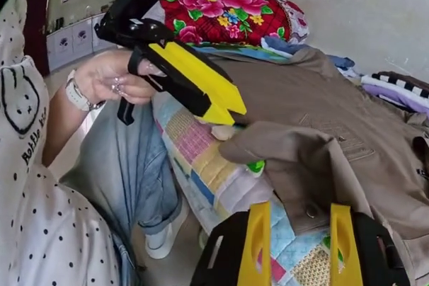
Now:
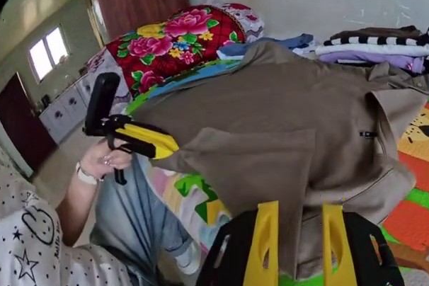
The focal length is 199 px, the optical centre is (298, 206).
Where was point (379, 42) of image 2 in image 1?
[422, 94]
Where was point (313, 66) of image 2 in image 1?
[357, 92]
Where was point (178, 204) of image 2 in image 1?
[220, 178]
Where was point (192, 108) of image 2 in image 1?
[243, 80]
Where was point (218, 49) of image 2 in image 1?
[263, 37]
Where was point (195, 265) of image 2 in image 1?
[166, 250]
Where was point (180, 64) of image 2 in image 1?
[224, 34]
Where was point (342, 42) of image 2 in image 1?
[389, 81]
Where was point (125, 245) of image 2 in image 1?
[109, 205]
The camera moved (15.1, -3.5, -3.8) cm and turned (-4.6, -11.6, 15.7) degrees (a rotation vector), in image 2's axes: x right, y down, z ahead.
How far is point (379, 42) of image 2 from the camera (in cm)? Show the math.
In image 1: (422, 94)
Lens distortion: too large to triangulate
Estimated depth ~ 47.3 cm
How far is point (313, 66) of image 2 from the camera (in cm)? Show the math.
In image 1: (357, 92)
Lens distortion: too large to triangulate
Estimated depth ~ 58.2 cm
